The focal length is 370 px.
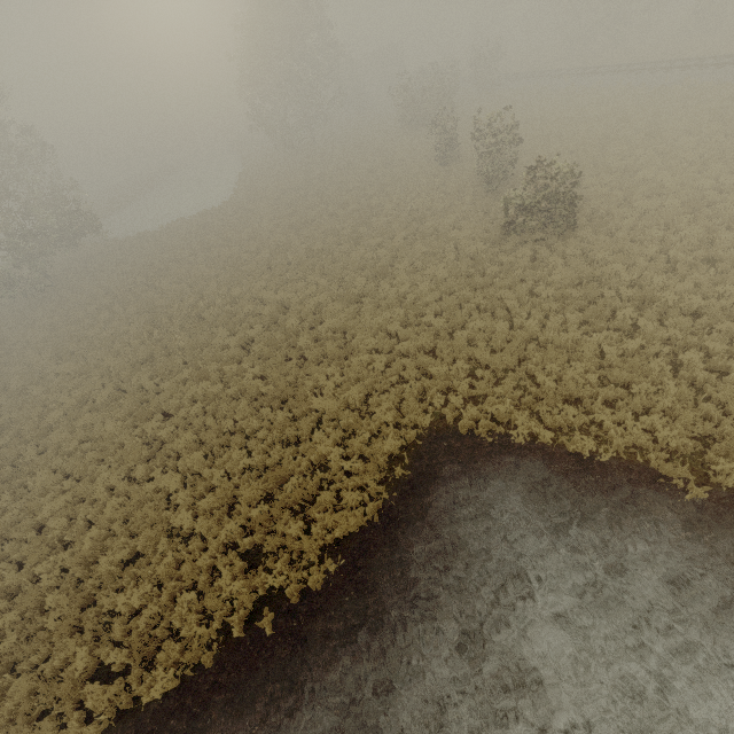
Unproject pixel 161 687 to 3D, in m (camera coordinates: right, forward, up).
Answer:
(-4.41, 7.86, -6.86)

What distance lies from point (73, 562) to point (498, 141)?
2384 centimetres

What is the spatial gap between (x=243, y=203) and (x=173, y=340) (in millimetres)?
20960

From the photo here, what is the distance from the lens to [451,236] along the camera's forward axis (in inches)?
715

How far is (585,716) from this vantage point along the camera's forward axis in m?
6.07

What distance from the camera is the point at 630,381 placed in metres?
9.77

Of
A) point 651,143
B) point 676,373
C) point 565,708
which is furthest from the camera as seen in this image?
point 651,143

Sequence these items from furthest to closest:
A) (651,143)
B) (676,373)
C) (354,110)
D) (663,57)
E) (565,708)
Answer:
(354,110) > (663,57) > (651,143) > (676,373) > (565,708)

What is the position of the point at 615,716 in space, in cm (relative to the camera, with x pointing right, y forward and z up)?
(405, 599, -570)

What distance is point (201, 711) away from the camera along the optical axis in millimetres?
7453

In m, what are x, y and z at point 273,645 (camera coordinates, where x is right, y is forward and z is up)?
(-2.02, 7.93, -6.01)

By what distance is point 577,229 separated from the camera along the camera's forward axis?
49.9 ft

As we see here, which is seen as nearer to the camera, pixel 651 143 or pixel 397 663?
pixel 397 663

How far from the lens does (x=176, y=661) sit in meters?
8.06

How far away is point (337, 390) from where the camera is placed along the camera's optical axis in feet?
41.1

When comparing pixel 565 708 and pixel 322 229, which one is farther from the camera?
pixel 322 229

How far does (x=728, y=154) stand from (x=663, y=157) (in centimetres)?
232

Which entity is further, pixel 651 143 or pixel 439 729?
pixel 651 143

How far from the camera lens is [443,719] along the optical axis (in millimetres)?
6469
